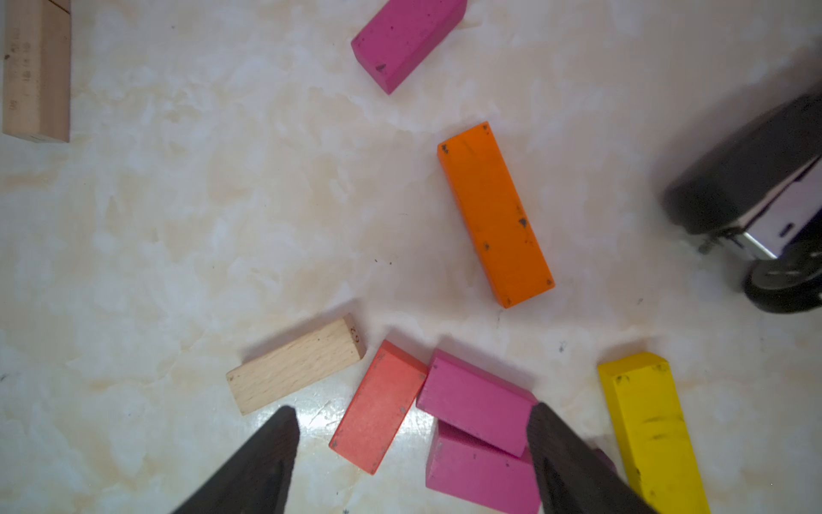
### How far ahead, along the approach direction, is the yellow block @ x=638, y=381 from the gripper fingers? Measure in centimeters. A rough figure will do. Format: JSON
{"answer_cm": 4}

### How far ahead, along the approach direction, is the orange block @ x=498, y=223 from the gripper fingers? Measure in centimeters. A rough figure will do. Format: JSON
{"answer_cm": 8}

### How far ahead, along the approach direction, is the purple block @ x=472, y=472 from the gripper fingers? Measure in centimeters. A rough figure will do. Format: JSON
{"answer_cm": 3}

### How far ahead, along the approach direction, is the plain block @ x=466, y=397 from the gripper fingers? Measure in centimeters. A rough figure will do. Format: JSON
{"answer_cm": 4}

